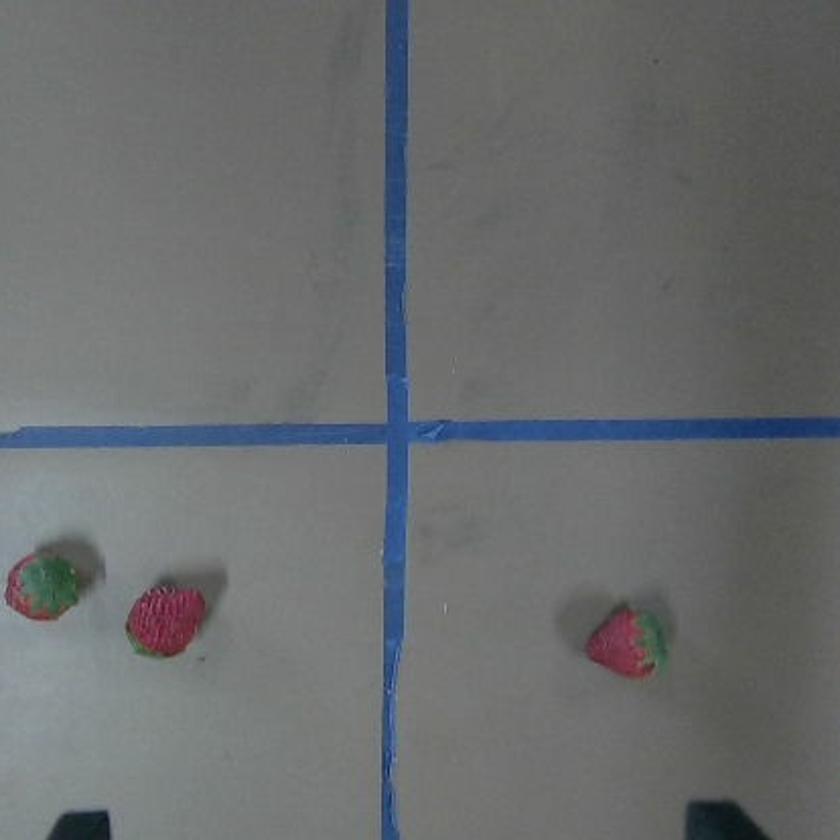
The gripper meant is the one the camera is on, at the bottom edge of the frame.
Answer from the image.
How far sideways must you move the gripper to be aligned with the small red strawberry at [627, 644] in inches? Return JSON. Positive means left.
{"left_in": -5.0}

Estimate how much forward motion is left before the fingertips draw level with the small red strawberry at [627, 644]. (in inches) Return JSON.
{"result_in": 10.8}

